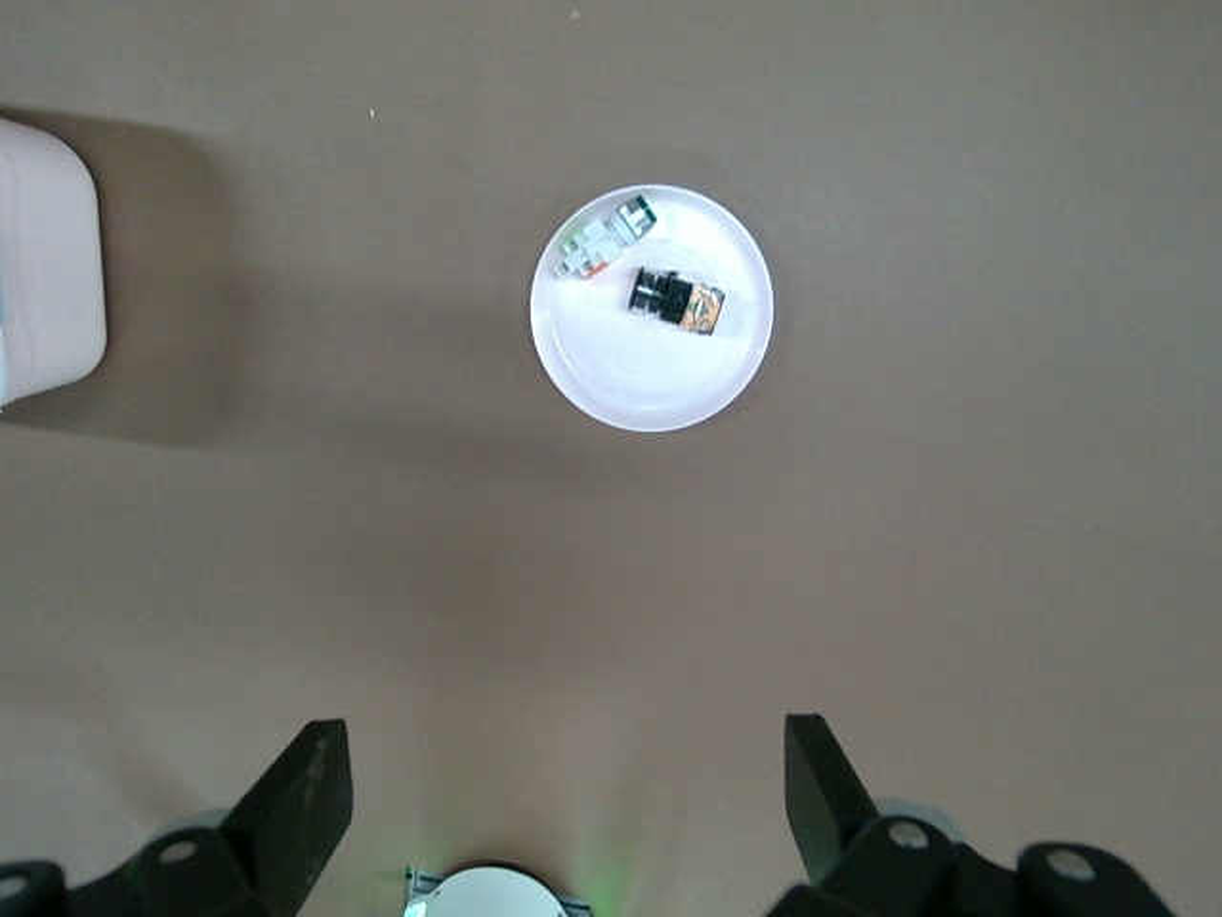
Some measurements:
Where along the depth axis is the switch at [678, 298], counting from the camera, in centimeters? Depth: 54.8 cm.
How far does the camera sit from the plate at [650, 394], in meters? About 0.591 m from the camera.
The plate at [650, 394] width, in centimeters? About 18.6 cm, judging by the image.
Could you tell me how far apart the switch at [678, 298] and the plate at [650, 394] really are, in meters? The distance is about 0.082 m.
